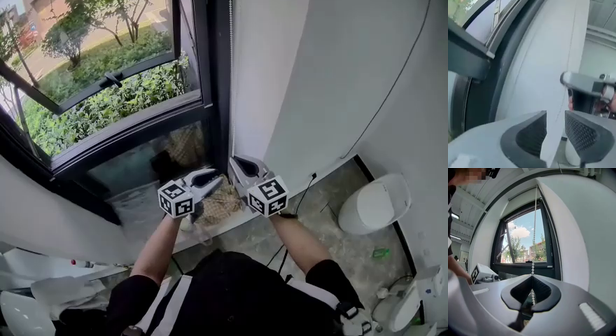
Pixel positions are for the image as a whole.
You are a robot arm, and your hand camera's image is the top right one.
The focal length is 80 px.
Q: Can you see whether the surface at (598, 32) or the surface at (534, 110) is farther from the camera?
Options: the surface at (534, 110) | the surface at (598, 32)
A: the surface at (598, 32)
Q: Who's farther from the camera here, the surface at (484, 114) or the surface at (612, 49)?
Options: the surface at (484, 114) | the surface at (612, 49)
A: the surface at (612, 49)
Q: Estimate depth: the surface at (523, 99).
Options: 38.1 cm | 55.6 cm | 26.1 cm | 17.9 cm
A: 26.1 cm
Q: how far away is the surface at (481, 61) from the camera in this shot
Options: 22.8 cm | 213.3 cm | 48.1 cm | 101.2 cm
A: 22.8 cm
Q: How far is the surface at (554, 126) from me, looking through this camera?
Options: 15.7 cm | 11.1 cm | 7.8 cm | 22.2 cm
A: 22.2 cm
